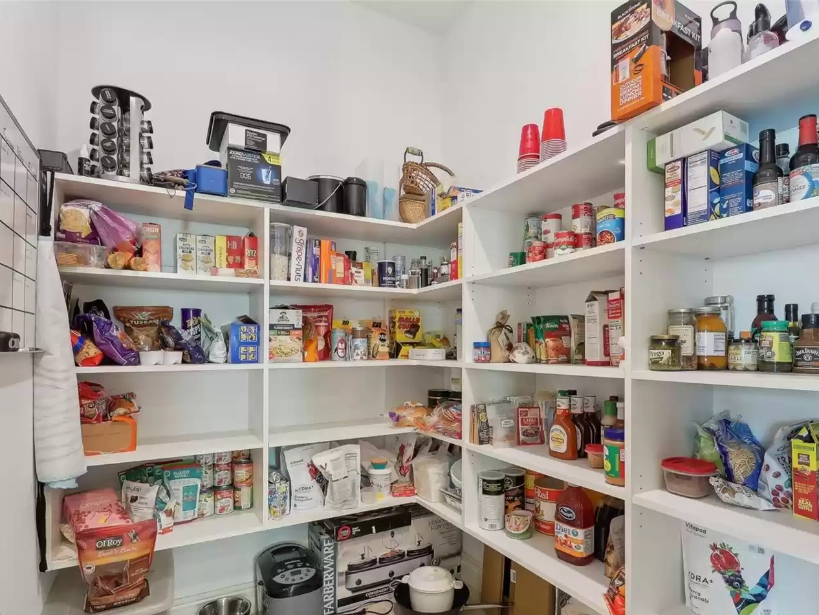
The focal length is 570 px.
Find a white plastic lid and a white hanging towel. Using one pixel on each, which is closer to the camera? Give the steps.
White plastic lid: pixel (74, 595), depth ≈ 152.0 cm
White hanging towel: pixel (54, 381), depth ≈ 136.9 cm
Depths: 136.9 < 152.0
Closer: white hanging towel
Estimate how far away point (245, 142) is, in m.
1.71
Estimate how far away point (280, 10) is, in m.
2.06
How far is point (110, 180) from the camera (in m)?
1.53
